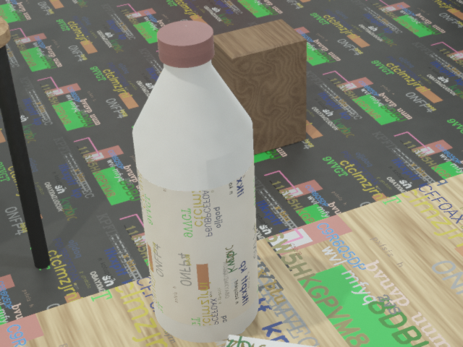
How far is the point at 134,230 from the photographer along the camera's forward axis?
66.33 inches

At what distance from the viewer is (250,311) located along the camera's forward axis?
57.5 centimetres

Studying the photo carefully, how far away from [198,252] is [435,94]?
63.14 inches

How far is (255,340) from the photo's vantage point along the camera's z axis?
48.9 cm

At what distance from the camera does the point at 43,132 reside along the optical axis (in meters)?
1.979

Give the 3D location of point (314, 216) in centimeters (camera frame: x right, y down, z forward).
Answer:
(15.5, 8.0, 169.6)

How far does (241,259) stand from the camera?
54.3cm

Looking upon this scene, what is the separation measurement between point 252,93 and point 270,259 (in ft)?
3.850

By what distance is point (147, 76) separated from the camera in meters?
2.166

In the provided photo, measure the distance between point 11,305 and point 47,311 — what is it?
976mm

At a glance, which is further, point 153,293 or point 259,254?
point 259,254

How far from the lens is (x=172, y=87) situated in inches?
19.17

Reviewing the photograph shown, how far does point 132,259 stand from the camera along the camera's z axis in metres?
1.616

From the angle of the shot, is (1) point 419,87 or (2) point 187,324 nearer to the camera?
(2) point 187,324

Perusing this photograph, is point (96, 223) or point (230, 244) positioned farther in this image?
point (96, 223)

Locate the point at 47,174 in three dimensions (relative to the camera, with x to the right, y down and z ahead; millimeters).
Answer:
(-374, 2, 1846)

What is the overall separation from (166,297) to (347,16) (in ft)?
6.305
